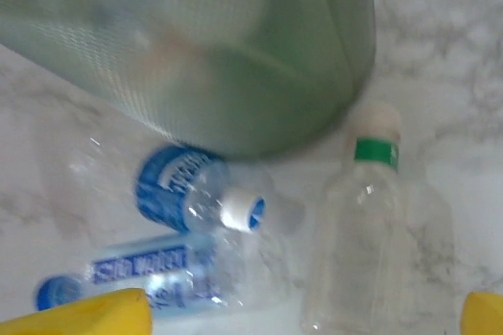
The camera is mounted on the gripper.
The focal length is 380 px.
If the blue cap at [58, 291] were removed, would the number of items to the left of the gripper, from the camera's view, go down? Format: JSON Answer: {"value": "yes"}
In the camera's view, which way, right or left, should the blue cap at [58, 291] be pushed to move it away from the gripper? Format: JSON Answer: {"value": "left"}
